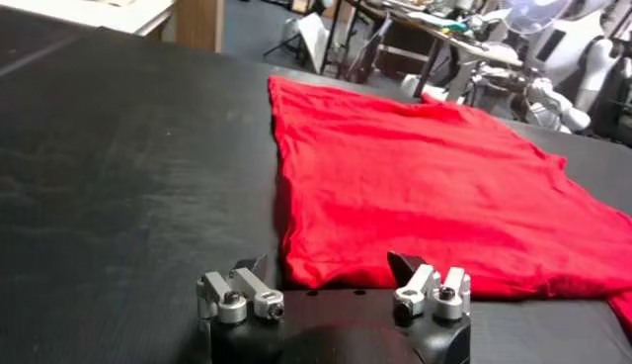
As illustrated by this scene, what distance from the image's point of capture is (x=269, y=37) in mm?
3892

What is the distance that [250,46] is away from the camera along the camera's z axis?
11.081ft

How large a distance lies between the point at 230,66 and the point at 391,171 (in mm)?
331

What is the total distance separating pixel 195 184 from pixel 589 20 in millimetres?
2203

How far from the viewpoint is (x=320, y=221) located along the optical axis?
284 millimetres

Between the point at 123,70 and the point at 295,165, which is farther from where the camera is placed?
the point at 123,70

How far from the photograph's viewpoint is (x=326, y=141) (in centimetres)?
40.4

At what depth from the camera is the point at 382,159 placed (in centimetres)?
40.3

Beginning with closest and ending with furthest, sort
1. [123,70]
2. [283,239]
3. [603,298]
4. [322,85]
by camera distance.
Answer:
[283,239]
[603,298]
[123,70]
[322,85]

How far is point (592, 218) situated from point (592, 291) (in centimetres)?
16.3

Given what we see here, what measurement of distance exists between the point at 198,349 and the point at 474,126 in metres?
0.57

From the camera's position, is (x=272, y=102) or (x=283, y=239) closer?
(x=283, y=239)

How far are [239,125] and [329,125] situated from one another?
0.397ft

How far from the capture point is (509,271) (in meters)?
0.29

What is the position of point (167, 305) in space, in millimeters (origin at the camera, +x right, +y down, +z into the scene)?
(-91, 74, 197)

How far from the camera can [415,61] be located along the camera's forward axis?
150.02 inches

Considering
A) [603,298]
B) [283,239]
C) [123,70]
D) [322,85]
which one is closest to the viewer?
[283,239]

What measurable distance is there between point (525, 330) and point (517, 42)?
2133 millimetres

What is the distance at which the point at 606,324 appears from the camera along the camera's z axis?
290 mm

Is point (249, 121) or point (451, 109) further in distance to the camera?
point (451, 109)

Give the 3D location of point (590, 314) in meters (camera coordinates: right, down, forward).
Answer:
(0.251, 0.120, 0.295)

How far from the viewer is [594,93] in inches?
63.32

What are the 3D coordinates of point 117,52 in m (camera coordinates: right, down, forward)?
(-0.291, -0.189, 0.469)
